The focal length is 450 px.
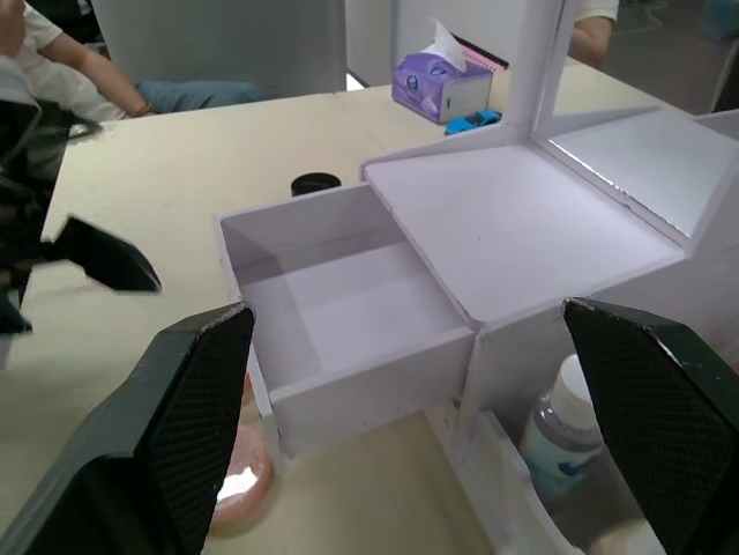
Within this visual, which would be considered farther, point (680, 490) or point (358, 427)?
point (358, 427)

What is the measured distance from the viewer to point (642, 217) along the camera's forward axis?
0.829 feet

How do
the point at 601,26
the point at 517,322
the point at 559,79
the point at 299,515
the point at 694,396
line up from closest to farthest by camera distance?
the point at 694,396 → the point at 517,322 → the point at 299,515 → the point at 559,79 → the point at 601,26

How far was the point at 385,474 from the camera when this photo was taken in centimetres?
26.7

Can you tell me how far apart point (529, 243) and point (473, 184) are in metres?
0.064

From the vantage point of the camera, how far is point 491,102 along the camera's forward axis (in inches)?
28.19

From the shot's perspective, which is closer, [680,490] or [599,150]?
[680,490]

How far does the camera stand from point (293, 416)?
179 mm

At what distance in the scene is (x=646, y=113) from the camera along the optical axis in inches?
14.14

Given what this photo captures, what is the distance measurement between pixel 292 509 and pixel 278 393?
0.119m

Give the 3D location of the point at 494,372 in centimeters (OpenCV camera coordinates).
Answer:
(5.6, 4.4, 20.7)

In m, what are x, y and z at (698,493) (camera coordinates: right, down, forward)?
(0.046, 0.031, 0.063)

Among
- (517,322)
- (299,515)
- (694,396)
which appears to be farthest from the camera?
(299,515)

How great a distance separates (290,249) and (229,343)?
0.213 m

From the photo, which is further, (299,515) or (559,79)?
(559,79)

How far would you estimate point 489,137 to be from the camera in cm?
32.1

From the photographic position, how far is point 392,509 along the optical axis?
0.827 ft

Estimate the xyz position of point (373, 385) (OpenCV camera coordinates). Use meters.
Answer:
(0.001, 0.045, 0.187)

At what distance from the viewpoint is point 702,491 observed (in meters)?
0.063

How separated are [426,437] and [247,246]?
0.163 meters

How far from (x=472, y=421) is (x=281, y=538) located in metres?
0.121

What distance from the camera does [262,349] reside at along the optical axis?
24.2 centimetres

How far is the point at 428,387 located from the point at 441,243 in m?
0.075
